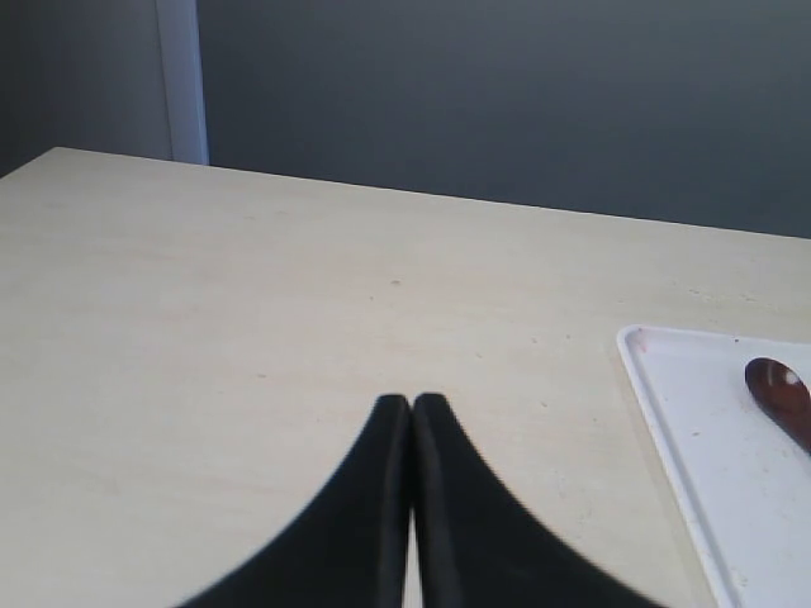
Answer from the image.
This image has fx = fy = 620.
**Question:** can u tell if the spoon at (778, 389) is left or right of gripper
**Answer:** right

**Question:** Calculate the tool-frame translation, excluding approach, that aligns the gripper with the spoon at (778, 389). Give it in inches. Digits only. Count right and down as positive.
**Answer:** [10.0, 6.0]

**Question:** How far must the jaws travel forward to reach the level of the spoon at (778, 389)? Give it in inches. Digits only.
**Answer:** 10.8

